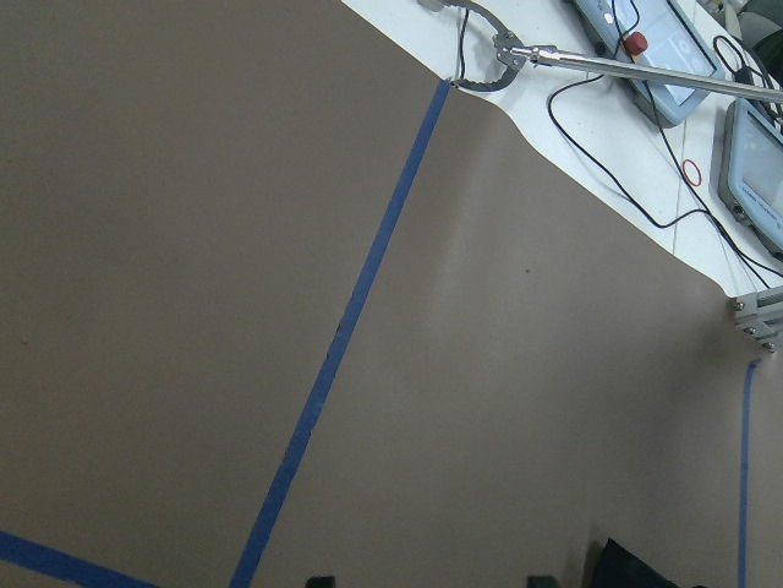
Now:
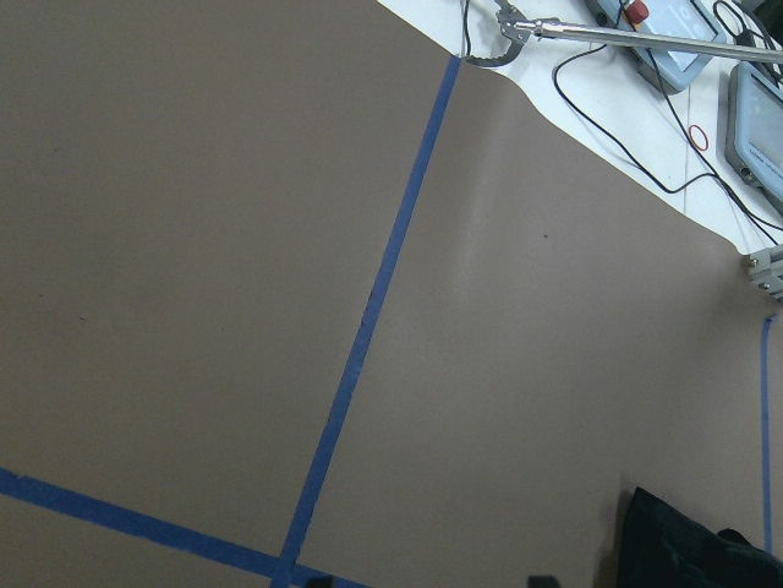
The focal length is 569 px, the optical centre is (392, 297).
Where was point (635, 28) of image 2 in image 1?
[633, 60]
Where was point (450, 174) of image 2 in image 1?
[432, 203]
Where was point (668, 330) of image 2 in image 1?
[649, 373]
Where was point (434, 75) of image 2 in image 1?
[422, 98]
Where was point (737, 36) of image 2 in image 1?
[735, 72]
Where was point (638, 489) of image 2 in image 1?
[609, 541]
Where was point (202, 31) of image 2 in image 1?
[178, 42]
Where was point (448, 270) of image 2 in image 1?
[423, 302]
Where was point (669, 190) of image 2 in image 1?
[659, 224]
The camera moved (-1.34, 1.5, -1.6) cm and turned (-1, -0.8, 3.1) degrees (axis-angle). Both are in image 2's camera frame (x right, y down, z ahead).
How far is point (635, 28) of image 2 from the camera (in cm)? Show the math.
Same point in image 1: (633, 60)
Lens distortion: small
Corrected for the turn = (633, 60) rotated by (1, 0.8, -3.1) degrees = (631, 34)
Disparity in y = 34 - 28 = 6 px, too small to triangulate
Depth by eye: about 76.2 cm
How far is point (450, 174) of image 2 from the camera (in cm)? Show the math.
Same point in image 1: (432, 203)
Lens distortion: small
Corrected for the turn = (432, 203) rotated by (1, 0.8, -3.1) degrees = (435, 190)
Disparity in y = 190 - 174 = 16 px
Pixels from centre = 190 - 297 = -107 px
Depth = (focal length * move down - pixels from centre * move ahead) / disparity = (569 * 1.5 - (-107) * (-1.6)) / 16 = (853.5 - 171.2) / 16 = 682.3 / 16 = 42.6 cm
